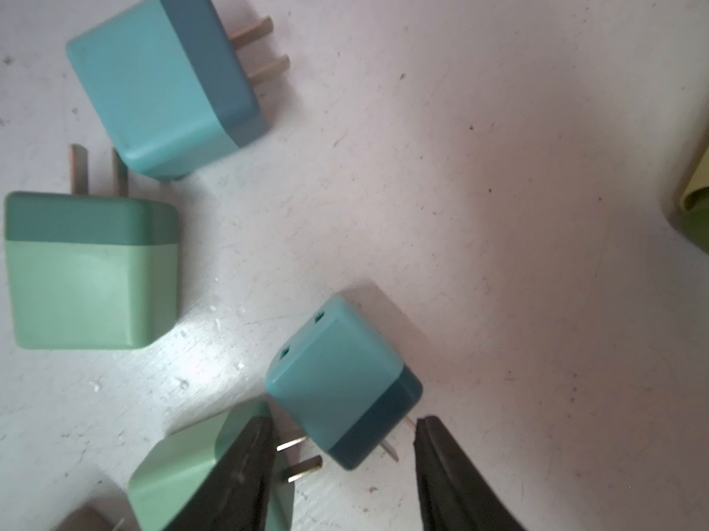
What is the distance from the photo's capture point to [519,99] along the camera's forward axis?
0.13 metres

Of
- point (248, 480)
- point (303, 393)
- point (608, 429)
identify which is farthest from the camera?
point (608, 429)

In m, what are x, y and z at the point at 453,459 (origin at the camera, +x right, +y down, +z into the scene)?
(0.025, 0.045, 0.075)

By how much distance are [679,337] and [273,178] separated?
0.687ft

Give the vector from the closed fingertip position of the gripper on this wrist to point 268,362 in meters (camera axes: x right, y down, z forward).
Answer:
(-0.036, -0.013, 0.028)

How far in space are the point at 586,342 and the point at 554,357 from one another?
0.02 meters

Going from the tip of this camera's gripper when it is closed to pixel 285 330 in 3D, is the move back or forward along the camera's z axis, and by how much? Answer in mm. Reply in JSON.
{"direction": "forward", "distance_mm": 28}

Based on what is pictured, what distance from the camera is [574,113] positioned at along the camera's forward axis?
135 millimetres

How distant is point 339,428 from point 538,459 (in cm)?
10.9

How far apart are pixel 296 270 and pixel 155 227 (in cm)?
5.0

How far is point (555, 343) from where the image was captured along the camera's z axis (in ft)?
0.47

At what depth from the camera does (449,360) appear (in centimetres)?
13.5

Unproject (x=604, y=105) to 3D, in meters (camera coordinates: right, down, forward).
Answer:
(0.114, -0.068, 0.137)

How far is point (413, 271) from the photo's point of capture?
12.9cm

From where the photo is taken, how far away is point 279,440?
0.13 meters

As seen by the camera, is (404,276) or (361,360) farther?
(404,276)

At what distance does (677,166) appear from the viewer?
14.4 cm

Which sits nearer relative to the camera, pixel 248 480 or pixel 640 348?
pixel 248 480

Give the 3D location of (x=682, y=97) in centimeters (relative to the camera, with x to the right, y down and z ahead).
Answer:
(15.5, -7.4, 14.2)

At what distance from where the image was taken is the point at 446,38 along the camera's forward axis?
0.12 meters

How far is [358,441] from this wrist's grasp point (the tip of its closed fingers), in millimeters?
11

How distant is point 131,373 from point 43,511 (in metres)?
0.06

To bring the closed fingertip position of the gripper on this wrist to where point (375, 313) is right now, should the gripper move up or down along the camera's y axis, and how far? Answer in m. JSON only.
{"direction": "up", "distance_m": 0.031}

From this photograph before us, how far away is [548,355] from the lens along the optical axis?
0.14m

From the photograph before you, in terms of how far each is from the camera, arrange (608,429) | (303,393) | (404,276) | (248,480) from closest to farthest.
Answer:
(248,480)
(303,393)
(404,276)
(608,429)

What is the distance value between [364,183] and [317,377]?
0.238 ft

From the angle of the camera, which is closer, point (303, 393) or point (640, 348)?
point (303, 393)
